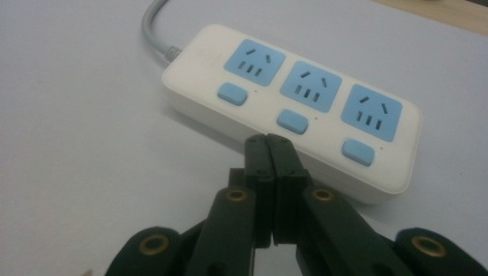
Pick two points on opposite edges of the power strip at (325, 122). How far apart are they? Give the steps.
Physical size ≈ 16.3 cm
Opposite edges: (181, 53), (412, 164)
Size in pixels = sqrt((412 - 181)^2 + (164 - 53)^2) = 256 px
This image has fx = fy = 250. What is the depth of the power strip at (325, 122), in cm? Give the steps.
Distance = focal length * physical size / size in pixels = 250 * 16.3 / 256 = 15.9 cm
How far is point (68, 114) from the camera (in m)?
0.181
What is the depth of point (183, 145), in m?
0.174
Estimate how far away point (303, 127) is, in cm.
14.9
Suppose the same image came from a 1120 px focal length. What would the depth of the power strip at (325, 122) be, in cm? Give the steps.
Distance = focal length * physical size / size in pixels = 1120 * 16.3 / 256 = 71.3 cm
